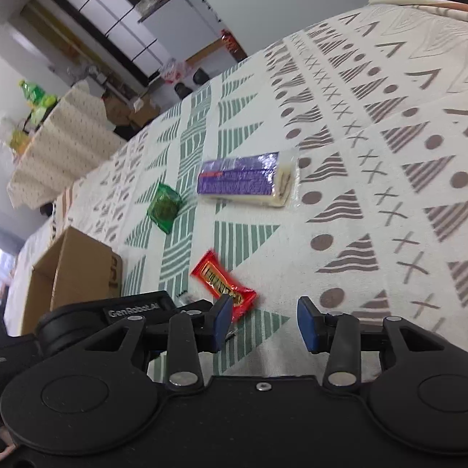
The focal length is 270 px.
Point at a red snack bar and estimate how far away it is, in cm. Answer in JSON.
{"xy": [222, 282], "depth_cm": 22.1}
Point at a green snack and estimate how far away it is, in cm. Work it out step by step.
Pixel: (164, 208)
Edges: (157, 226), (173, 188)
Span in pixels = sqrt((173 - 157)^2 + (226 - 188)^2) = 41 px
Actual span ≈ 5.1 cm
Depth = focal length * actual span / span in pixels = 270 * 5.1 / 41 = 33.6 cm
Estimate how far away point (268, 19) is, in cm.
110.5
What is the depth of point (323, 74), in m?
0.310
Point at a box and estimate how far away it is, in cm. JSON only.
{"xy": [75, 273], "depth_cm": 25.8}
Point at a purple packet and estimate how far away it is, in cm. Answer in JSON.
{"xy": [245, 177], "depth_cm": 25.2}
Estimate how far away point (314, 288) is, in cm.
18.8
